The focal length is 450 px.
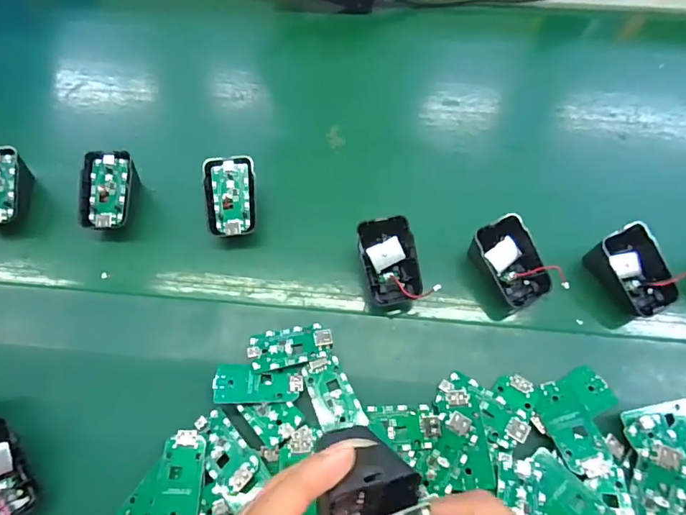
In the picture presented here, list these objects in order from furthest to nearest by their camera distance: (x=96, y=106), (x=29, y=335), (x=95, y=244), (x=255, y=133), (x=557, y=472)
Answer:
(x=255, y=133)
(x=96, y=106)
(x=95, y=244)
(x=29, y=335)
(x=557, y=472)

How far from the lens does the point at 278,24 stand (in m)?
0.563

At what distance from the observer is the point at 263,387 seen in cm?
33.1

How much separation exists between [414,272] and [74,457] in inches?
11.15

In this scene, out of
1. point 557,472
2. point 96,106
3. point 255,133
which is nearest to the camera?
point 557,472

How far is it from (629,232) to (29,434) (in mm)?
477

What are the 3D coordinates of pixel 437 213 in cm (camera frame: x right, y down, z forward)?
(11.6, -5.5, 56.2)

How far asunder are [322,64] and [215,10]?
16.7cm

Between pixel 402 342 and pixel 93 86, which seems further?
pixel 93 86

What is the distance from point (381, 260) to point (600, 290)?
186 millimetres

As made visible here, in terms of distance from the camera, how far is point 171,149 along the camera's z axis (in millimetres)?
495

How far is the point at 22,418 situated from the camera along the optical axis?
12.38 inches

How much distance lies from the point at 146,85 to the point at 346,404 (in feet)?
1.306

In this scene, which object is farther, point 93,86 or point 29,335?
point 93,86

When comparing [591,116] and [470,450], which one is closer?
[470,450]

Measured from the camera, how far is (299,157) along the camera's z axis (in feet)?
1.865

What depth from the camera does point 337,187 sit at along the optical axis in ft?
1.891

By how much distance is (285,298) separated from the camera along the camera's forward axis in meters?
0.380

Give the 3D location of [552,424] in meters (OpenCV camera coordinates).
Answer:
(0.148, 0.117, 0.324)

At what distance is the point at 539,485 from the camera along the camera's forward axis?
0.306 m

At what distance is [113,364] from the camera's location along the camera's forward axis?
0.346 m

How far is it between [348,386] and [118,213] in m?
0.247

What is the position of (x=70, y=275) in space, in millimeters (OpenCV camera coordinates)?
(-238, 16, 386)
